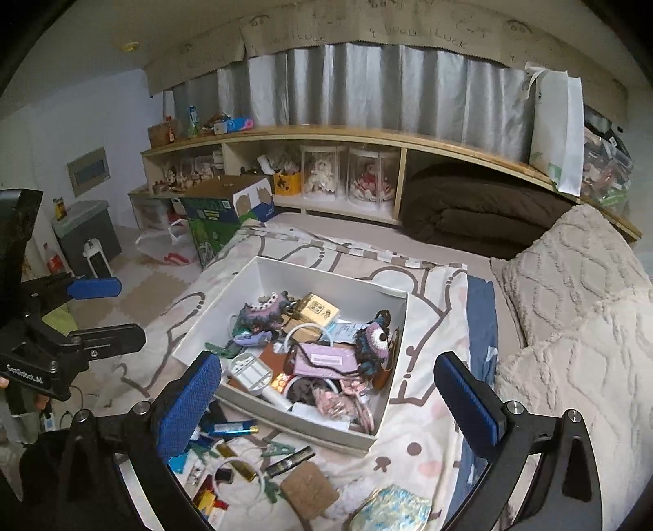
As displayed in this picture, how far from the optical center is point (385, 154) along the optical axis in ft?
2.37

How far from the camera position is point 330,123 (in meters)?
0.93

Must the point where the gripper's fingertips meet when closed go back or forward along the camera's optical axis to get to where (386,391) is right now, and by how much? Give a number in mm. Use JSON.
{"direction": "forward", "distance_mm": 186}

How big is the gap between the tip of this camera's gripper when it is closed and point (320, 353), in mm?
262

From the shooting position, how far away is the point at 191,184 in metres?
1.10

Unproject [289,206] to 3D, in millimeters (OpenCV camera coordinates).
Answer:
(-147, -279, 916)

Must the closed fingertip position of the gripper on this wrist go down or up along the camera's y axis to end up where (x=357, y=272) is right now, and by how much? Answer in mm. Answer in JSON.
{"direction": "up", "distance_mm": 57}

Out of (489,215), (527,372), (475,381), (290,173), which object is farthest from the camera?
(290,173)

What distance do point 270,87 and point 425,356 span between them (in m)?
1.24

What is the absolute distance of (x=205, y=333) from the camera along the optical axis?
0.38 metres

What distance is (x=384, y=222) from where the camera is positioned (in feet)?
2.68

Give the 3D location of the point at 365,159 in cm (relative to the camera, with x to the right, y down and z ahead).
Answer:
(12.6, -42.3, 80.5)

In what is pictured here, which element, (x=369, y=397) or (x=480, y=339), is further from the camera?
(x=480, y=339)

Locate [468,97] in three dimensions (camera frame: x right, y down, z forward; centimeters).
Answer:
(53.5, -70.4, 66.0)

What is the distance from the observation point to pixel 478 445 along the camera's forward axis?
0.202 feet

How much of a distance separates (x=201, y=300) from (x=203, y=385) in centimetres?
51.2

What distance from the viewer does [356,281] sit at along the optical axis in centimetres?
44.4

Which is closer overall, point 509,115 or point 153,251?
point 509,115

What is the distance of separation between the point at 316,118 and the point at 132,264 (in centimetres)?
118.5

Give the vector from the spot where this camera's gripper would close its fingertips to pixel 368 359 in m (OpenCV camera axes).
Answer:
(0.057, 0.078, 0.226)

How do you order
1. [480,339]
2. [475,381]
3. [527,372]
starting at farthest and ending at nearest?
[480,339]
[527,372]
[475,381]

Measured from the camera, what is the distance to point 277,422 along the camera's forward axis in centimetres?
30.4

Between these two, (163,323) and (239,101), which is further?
(239,101)

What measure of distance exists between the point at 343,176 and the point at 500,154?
643mm

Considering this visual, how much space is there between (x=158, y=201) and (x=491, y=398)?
1.65 meters

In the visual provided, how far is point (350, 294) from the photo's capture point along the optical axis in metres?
0.47

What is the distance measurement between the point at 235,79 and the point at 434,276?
127.2 centimetres
